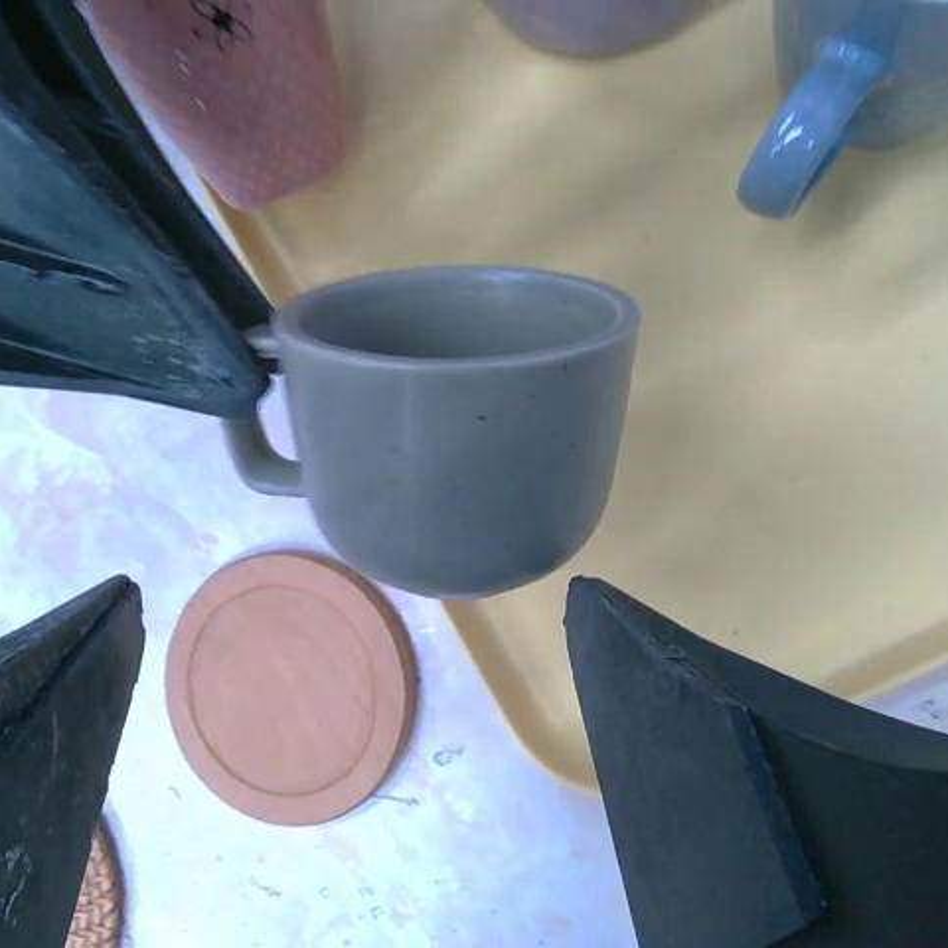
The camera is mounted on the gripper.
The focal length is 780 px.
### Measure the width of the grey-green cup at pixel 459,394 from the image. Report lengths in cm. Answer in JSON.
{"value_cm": 5.8}

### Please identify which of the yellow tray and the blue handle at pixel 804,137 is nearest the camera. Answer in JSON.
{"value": "blue handle"}

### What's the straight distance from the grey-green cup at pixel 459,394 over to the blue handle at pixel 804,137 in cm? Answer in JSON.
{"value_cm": 10.1}

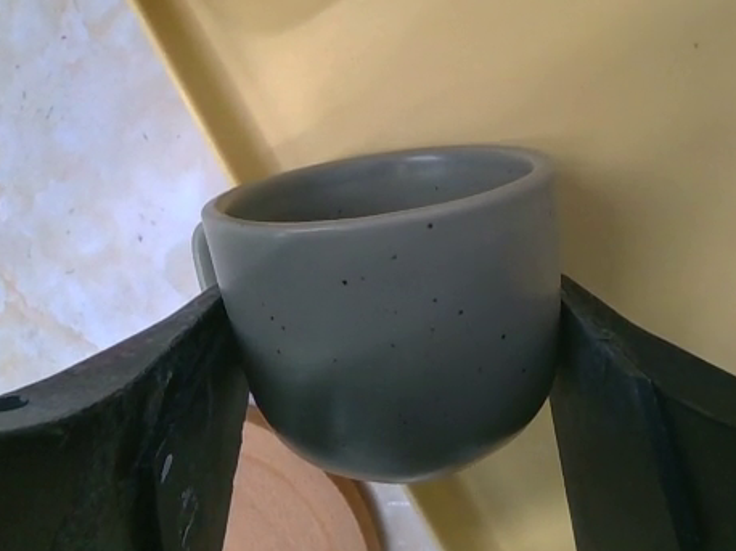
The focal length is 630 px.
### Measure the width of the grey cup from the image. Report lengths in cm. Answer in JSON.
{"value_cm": 5.6}

